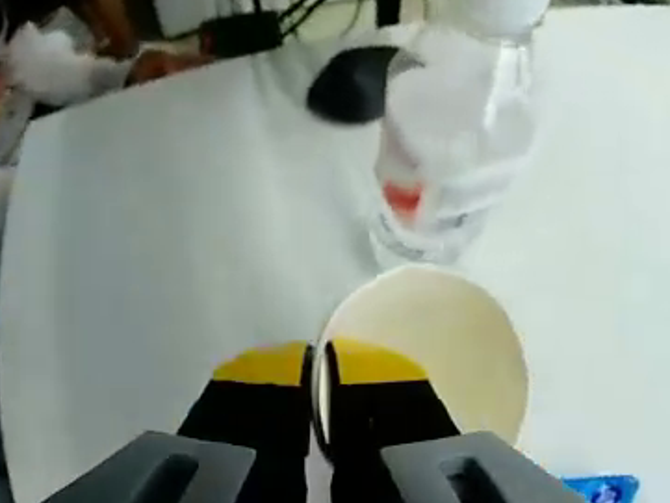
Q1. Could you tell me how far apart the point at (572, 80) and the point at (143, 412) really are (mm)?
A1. 433

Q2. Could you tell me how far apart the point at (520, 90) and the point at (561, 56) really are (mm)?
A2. 319

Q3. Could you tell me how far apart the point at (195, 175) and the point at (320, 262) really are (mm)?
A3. 106

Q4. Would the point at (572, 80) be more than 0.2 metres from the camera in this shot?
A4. Yes.

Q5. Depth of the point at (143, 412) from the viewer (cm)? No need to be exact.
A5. 18

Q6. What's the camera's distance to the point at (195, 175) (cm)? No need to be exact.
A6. 25

